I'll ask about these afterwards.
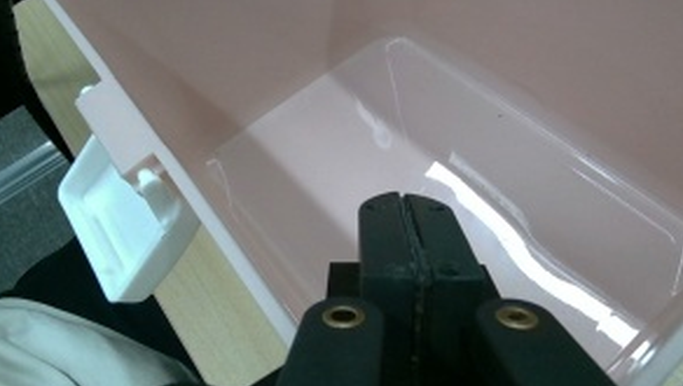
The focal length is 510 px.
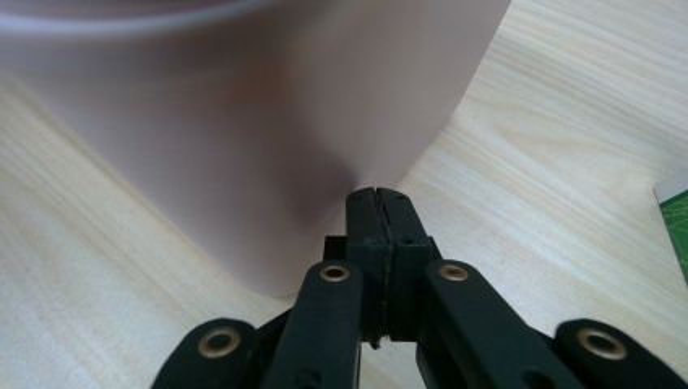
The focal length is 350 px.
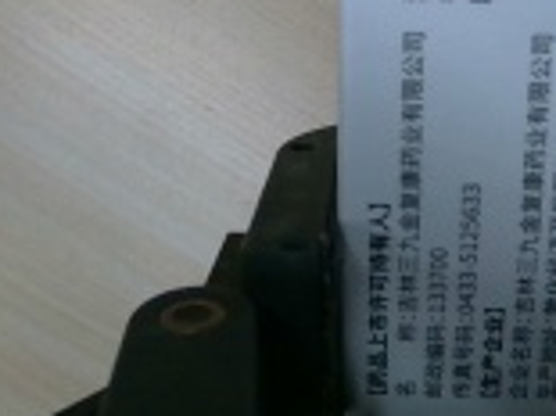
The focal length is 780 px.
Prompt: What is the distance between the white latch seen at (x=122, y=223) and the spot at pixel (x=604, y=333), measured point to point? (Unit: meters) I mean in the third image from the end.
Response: About 0.173 metres, straight-line.

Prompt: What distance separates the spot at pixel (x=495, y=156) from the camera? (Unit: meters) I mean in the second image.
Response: Looks like 0.182 metres.

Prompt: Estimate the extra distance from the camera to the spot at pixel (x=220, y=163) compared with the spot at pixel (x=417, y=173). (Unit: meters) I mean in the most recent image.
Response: The spot at pixel (x=220, y=163) is 0.141 metres farther back.

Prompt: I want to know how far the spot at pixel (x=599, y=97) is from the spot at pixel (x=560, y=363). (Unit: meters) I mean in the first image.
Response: Straight line: 0.183 metres.

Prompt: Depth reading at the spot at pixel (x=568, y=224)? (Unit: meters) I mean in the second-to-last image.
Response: The spot at pixel (x=568, y=224) sits about 0.165 metres away.

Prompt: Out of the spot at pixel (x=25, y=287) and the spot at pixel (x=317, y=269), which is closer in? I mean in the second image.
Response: The nearer one is the spot at pixel (x=317, y=269).

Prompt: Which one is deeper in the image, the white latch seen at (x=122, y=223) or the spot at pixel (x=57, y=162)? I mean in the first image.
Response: the spot at pixel (x=57, y=162)

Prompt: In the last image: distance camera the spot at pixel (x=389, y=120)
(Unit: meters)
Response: Around 0.077 metres.

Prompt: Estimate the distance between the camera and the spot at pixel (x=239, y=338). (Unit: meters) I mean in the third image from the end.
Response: 0.219 metres from the camera.

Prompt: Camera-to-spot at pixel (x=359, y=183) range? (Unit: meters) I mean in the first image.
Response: Around 0.251 metres.

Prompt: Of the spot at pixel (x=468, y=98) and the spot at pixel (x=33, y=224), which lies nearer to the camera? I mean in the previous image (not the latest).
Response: The spot at pixel (x=33, y=224) is nearer the lens.

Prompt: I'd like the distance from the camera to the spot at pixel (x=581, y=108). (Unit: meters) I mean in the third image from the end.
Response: It's about 0.226 metres away.

